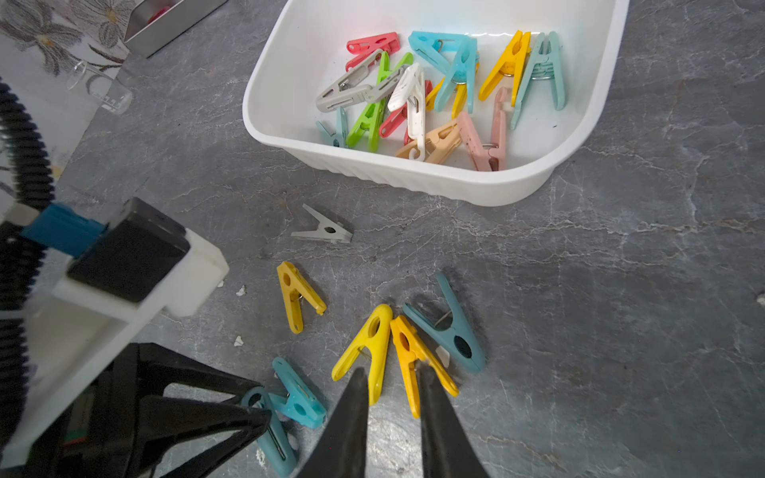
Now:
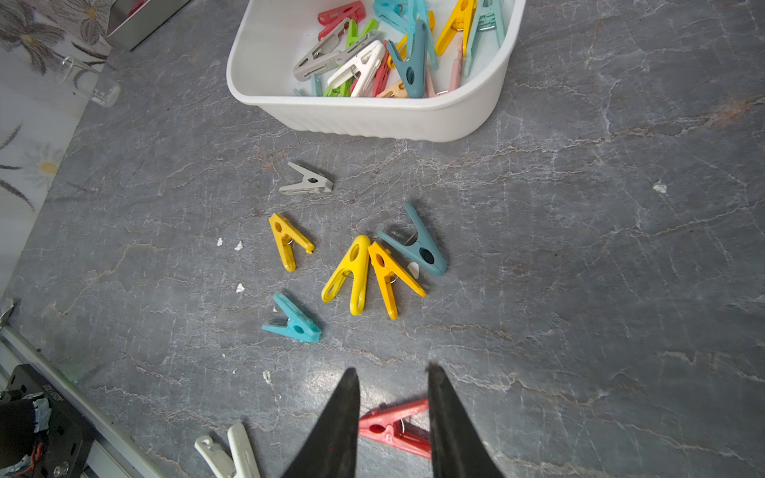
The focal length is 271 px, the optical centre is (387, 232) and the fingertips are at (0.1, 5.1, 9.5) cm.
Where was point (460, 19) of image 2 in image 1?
[511, 64]
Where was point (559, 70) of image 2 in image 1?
[629, 135]
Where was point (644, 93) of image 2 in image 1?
[741, 177]
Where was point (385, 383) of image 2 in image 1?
out of view
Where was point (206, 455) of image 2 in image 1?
out of view
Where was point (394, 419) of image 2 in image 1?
out of view
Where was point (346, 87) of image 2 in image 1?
[376, 126]
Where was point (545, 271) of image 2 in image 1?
[611, 387]
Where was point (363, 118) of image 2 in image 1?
[397, 174]
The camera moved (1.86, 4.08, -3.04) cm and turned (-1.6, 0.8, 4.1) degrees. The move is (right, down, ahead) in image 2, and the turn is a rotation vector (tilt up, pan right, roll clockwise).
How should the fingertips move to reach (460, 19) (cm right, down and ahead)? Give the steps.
Match in image 1: (511, 64)
Lens distortion: small
Without the rotation = (511, 64) rotated by (1.6, -0.8, -4.1) degrees = (496, 46)
Disparity in x = 496 − 460 = 36 px
Pixels from centre = 496 − 387 = 109 px
Depth = (focal length × move right − pixels from centre × move ahead) / disparity = (271 × 1.86 − 109 × (-3.04)) / 36 = (504.06 − (-331.36)) / 36 = 835.42 / 36 = 23.2 cm
Right of the camera ≈ 6.3 cm
Down from the camera ≈ -17.0 cm
From the fingertips = (right, down, depth) − fingertips = (6.3, -17.0, 23.2) − (0.1, 5.1, 9.5) = (6.2, -22.1, 13.7) cm
Between the fingers? no
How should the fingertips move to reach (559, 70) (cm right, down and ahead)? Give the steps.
Match in image 1: (629, 135)
Lens distortion: small
Without the rotation = (629, 135) rotated by (1.6, -0.8, -4.1) degrees = (617, 111)
Disparity in x = 617 − 559 = 58 px
Pixels from centre = 617 − 387 = 230 px
Depth = (focal length × move right − pixels from centre × move ahead) / disparity = (271 × 1.86 − 230 × (-3.04)) / 58 = (504.06 − (-699.2)) / 58 = 1203.26 / 58 = 20.7 cm
Right of the camera ≈ 13.1 cm
Down from the camera ≈ -11.5 cm
From the fingertips = (right, down, depth) − fingertips = (13.1, -11.5, 20.7) − (0.1, 5.1, 9.5) = (13.0, -16.6, 11.2) cm
Between the fingers? no
